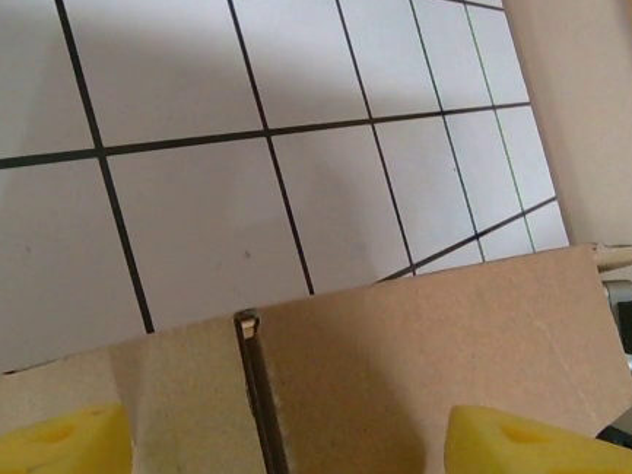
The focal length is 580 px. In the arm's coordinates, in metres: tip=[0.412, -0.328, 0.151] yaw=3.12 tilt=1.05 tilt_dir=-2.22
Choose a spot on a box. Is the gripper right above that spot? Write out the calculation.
Box: at (288, 422)
Going straight down, the gripper lands at: (286, 432)
Error right in the image ≈ -0.001 m
Error up in the image ≈ 0.002 m
Image right, in the arm's axes = (cos(yaw), sin(yaw)) = (cos(3.12), sin(3.12)) = (-1.000, 0.022)
Image up, in the arm's axes = (-sin(yaw), cos(yaw)) = (-0.022, -1.000)
Move = error right × image right + error up × image up = -0.001 × (-1.000, 0.022) + 0.002 × (-0.022, -1.000) = (0.001, -0.002) m
Goal = tip + move = (0.412, -0.328) + (0.001, -0.002) = (0.413, -0.330) m
Distance to move = √(0.001² + (-0.002)²) = 0.002 m
Lined up (within 0.02 m)? 0.002 < 0.02, so yes
